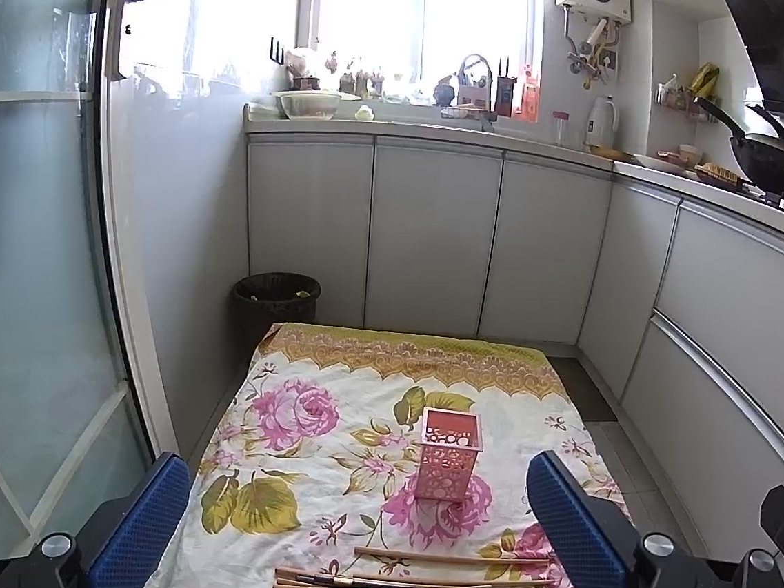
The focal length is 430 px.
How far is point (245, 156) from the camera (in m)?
1.214
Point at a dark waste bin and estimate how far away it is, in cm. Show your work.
Pixel: (258, 305)
Edges: (238, 318), (316, 300)
Span in pixels = sqrt((316 - 238)^2 + (318 - 300)^2) = 80 px
Physical span: about 23.0 cm
Depth = focal length * physical span / span in pixels = 430 * 23.0 / 80 = 123.6 cm
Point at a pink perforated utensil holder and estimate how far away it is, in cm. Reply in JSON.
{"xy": [438, 475], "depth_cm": 52.1}
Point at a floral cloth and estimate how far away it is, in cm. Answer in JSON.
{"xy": [309, 467], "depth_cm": 58.5}
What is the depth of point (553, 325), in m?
1.449
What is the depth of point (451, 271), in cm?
137.4
